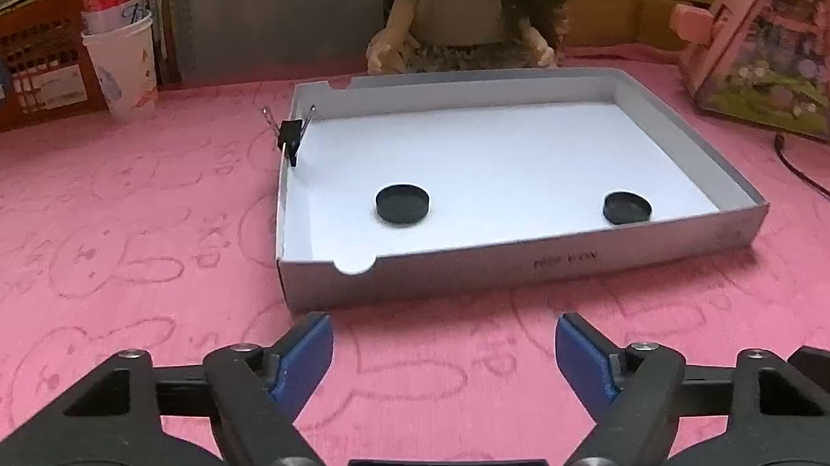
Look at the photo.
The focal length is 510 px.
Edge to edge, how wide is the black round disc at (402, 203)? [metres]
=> 0.034 m.
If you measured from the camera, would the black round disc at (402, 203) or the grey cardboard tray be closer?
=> The black round disc.
